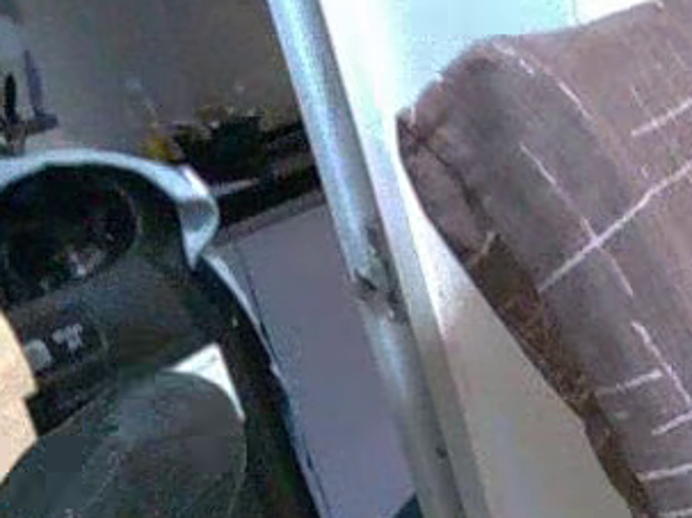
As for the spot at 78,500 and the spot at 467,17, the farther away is the spot at 467,17.
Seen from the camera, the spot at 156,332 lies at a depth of 46 cm.
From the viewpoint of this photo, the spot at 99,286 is 45 cm away.
